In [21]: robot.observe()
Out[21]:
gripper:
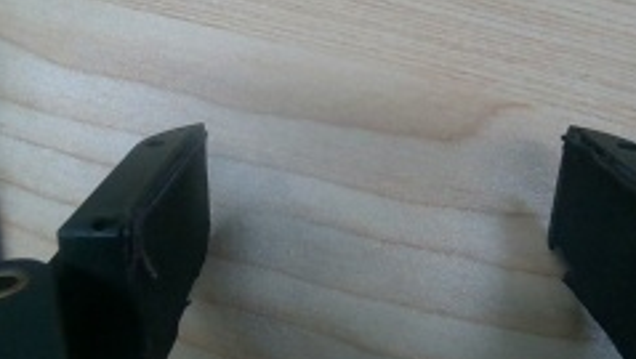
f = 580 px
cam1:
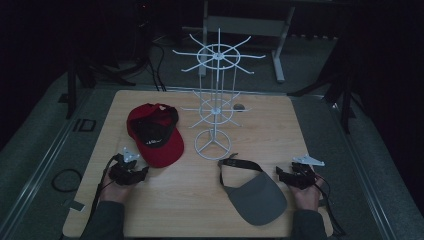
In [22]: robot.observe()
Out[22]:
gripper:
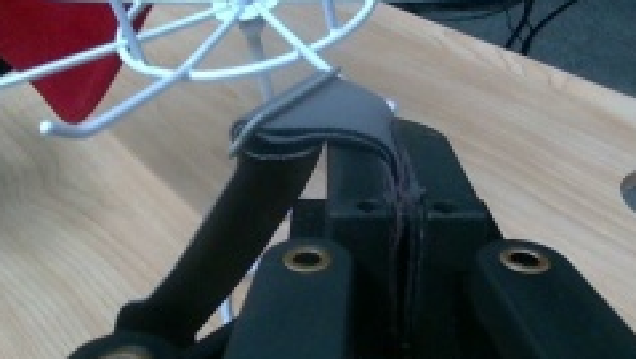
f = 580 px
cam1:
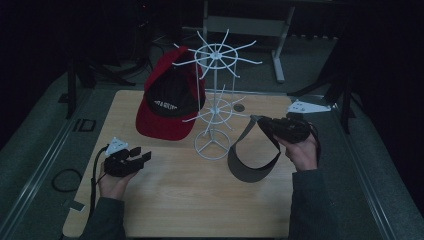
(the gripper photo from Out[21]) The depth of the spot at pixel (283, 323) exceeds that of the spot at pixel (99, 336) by 1.3 inches.
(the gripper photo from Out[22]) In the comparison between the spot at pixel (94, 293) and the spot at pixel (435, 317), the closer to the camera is the spot at pixel (435, 317).
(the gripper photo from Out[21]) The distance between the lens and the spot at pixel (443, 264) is 4.2 inches.
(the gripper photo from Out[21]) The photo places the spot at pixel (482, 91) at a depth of 4.9 inches.
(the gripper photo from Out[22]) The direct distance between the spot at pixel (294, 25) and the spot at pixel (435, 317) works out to 20.9 inches.
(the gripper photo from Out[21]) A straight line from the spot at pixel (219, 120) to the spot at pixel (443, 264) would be 2.1 inches long.
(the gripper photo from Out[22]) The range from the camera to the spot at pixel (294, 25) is 22.9 inches.
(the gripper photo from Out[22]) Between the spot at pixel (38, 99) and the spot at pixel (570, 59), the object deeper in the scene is the spot at pixel (570, 59).
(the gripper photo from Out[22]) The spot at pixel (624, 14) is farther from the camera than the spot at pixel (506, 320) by 58.4 inches.
